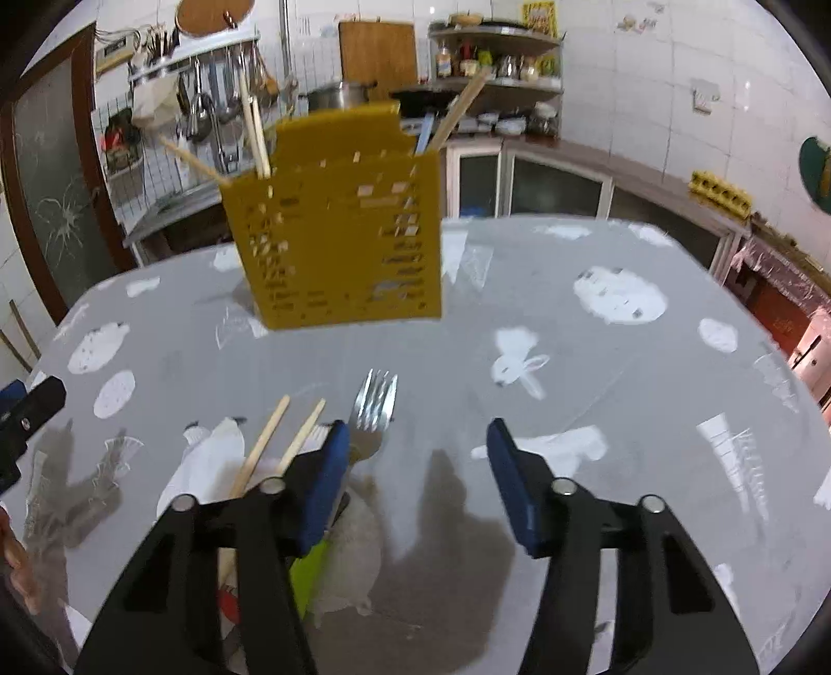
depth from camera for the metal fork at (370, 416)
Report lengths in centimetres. Approx. 18.9 centimetres
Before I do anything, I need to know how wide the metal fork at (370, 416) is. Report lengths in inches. Approx. 1.0 inches
